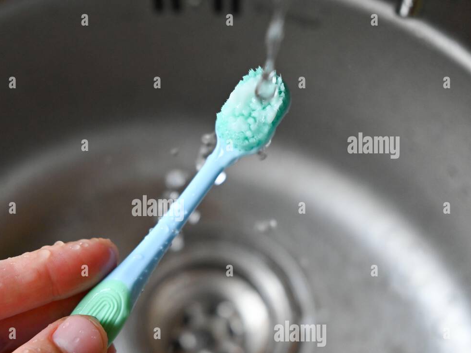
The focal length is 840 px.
I'm wondering how far the blue toothbrush handle @ <148, 253> is from the toothbrush @ <231, 146>. (Unit: millimeters) No need to be exact. Just the number.

42

Can you tell how far the blue toothbrush handle is from the camera, in millimeters? No need to be exact. Just the number.

255

Estimate how far from the lens the toothbrush is. (Unit: millimeters) No need to be exact. Just the number.

260

